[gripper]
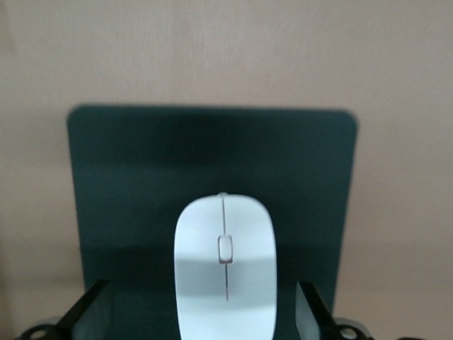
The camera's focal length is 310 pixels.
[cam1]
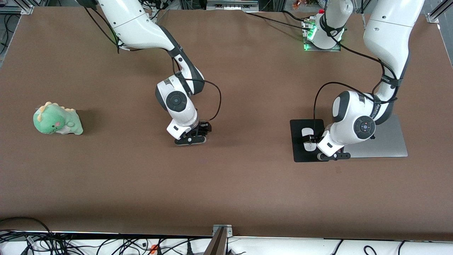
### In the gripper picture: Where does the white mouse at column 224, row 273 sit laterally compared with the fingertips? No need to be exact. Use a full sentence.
The side-to-side move that centers the gripper on the white mouse at column 224, row 273 is 10 millimetres right.

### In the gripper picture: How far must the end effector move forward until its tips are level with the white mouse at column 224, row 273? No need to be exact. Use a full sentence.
For the fingertips to be even with the white mouse at column 224, row 273, the arm must advance 27 millimetres.

